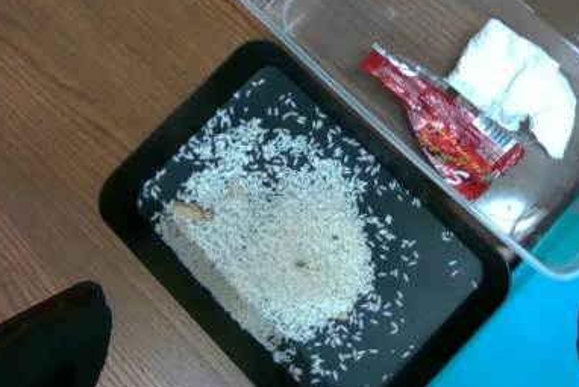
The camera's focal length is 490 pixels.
Tell me the along-axis distance from the gripper's tips to the black tray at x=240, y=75. Answer in inches.
About 12.7 in
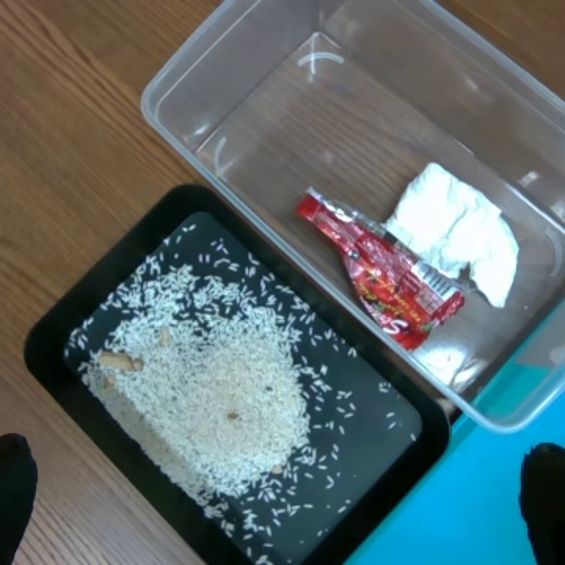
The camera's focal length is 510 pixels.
Tell me the along-axis distance from the gripper's tips to the red wrapper. Answer in inches.
About 9.9 in
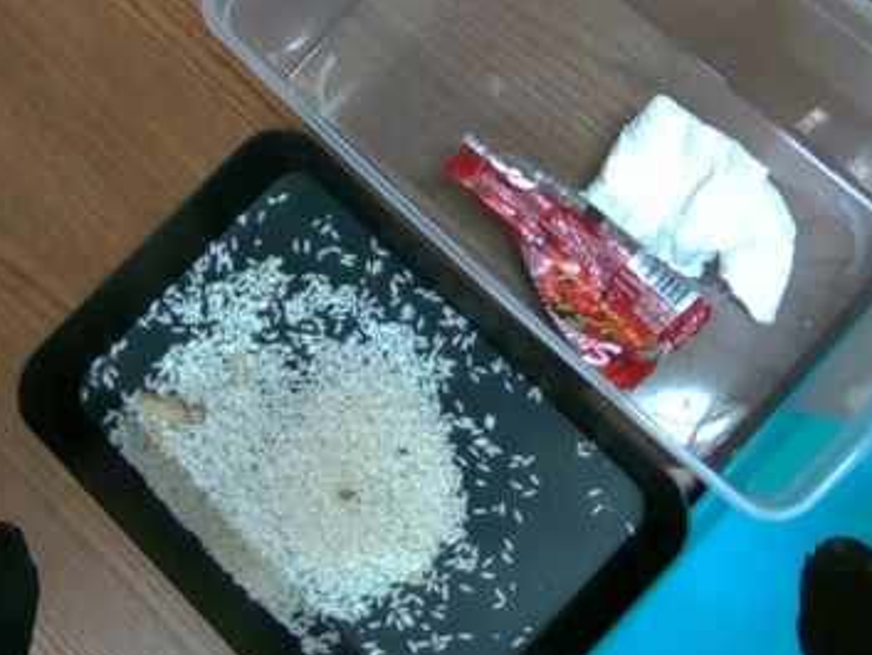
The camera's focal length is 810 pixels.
Tell me the along-axis distance from the gripper's tips to the white napkin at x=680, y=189. Answer in inches.
About 11.2 in
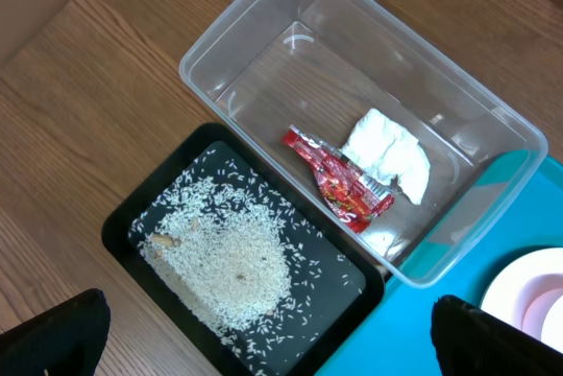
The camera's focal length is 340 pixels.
Tell me the along-axis distance from the gripper's tips to the white napkin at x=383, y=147. Answer in inches.
About 11.2 in
